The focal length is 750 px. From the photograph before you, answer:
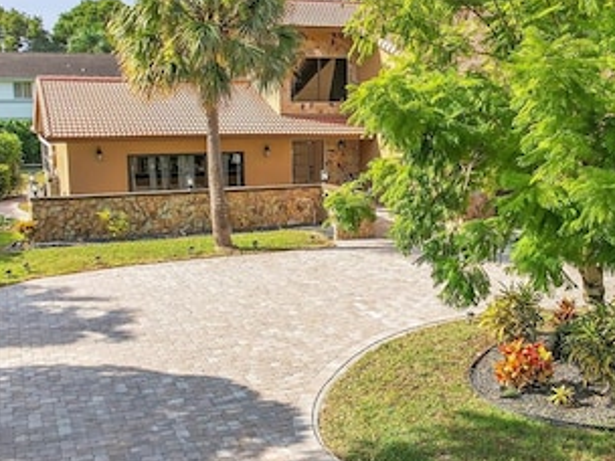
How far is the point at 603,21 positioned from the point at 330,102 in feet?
68.9

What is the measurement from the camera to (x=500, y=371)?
9.48 metres

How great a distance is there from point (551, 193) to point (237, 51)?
13.4 meters

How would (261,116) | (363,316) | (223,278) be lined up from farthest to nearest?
(261,116) > (223,278) > (363,316)

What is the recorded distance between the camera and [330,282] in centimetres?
1634

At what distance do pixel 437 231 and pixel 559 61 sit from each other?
284 cm

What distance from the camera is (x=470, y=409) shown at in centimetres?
905

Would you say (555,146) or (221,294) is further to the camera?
(221,294)

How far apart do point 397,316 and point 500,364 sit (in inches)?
158

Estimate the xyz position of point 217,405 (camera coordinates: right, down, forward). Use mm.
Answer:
(-1120, 2241, 9816)

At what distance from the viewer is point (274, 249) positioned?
2046cm

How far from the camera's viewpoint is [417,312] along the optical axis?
1365cm

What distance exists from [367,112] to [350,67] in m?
22.0

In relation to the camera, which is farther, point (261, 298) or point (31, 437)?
point (261, 298)

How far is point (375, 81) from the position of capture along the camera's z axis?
7.95 meters

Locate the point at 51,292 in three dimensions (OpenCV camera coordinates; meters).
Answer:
(-5.21, 1.27, 16.25)

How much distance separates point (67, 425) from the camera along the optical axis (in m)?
9.35

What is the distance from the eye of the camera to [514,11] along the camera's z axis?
358 inches

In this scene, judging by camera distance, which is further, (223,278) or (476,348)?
(223,278)

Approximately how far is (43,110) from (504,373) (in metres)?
21.7

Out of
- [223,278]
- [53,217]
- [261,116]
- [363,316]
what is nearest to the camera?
[363,316]

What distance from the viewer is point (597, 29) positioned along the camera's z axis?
820 centimetres

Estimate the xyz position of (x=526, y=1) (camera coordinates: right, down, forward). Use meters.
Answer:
(2.74, -2.87, 9.03)
